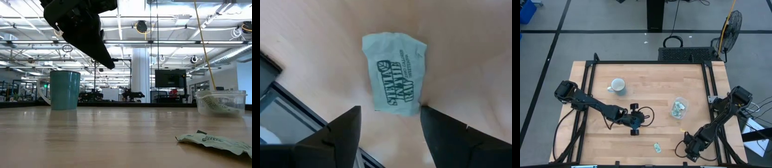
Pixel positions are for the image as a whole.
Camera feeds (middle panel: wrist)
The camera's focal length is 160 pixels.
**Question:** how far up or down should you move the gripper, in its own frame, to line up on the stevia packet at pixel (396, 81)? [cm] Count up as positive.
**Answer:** 2.7

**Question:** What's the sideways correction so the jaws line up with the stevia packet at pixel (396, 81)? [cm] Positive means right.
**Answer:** 0.1

